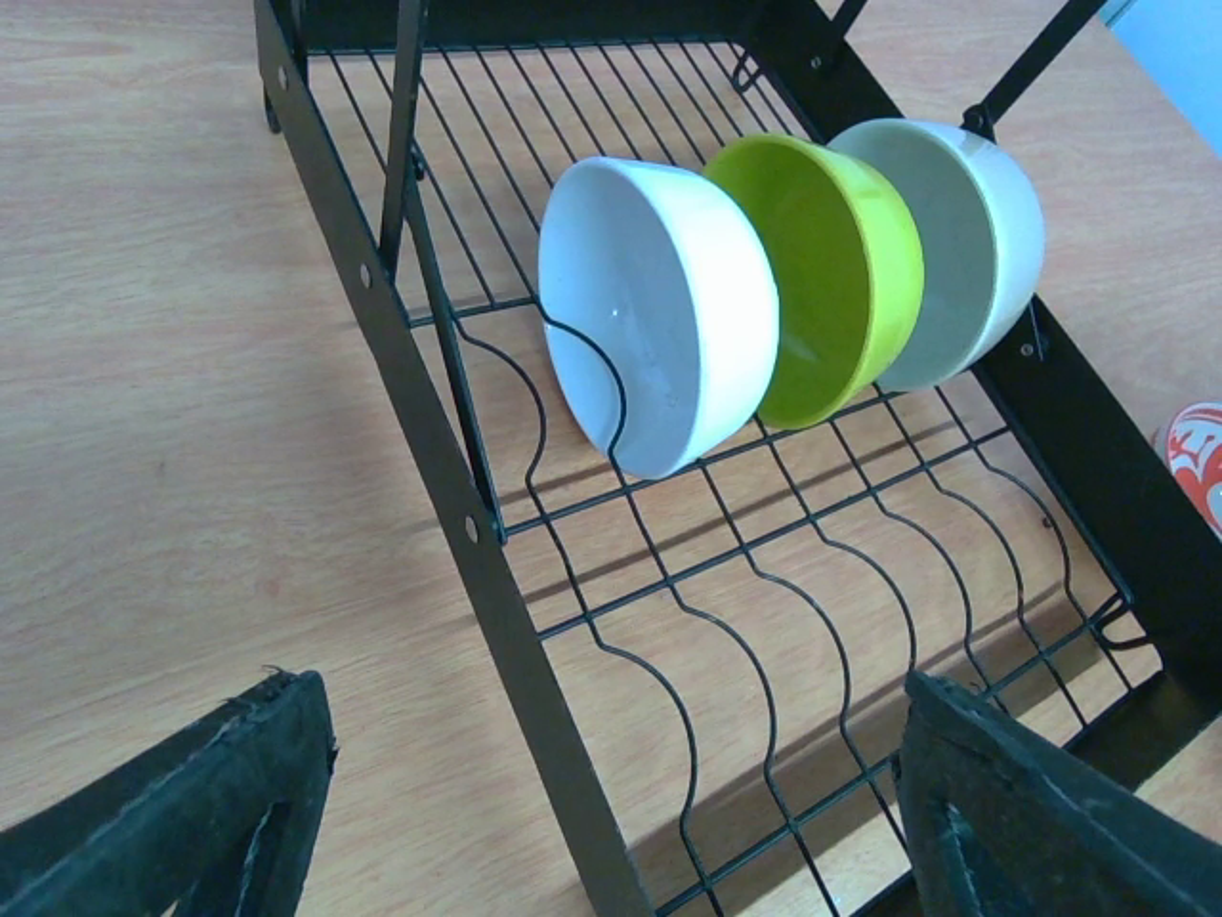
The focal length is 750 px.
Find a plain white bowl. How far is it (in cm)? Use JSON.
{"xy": [974, 205], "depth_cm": 27.9}
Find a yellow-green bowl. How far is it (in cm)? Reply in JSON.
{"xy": [804, 224], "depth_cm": 30.7}
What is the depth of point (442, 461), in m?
0.233
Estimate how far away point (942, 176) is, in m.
0.291
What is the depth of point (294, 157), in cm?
30.7
